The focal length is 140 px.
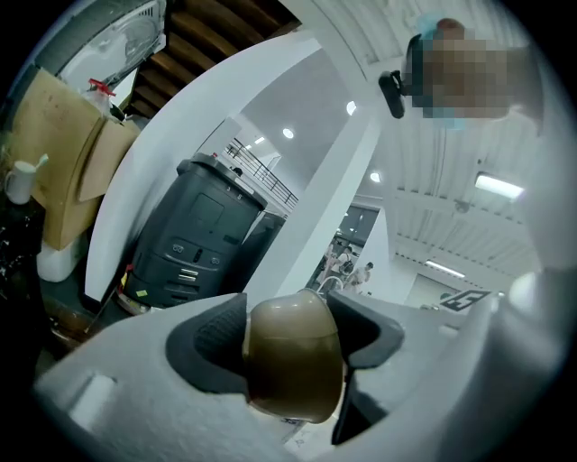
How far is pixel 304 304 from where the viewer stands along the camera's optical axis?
0.098 meters

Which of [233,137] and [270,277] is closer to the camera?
[270,277]

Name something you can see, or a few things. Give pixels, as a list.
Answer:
- bowl (293, 356)

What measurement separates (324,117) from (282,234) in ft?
13.472

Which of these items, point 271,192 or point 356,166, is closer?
point 356,166

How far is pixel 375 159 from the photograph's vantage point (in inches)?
64.49

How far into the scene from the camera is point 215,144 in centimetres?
143.8

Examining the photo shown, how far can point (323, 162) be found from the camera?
0.904 m

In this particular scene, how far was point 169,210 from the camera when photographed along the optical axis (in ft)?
1.754

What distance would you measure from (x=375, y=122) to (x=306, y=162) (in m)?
5.246

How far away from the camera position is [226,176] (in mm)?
610

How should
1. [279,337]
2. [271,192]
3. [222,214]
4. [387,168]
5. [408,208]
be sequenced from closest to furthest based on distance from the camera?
[279,337], [222,214], [387,168], [408,208], [271,192]

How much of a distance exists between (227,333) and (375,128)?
142.9cm

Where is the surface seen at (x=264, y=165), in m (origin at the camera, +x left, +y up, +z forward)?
(0.963, 2.535, 5.117)

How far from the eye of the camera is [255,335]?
9.1cm

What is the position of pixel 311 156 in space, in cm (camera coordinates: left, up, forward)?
(-92.0, 293.5, 510.4)

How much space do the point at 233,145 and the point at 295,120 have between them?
2544 mm

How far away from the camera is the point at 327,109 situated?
2.876m
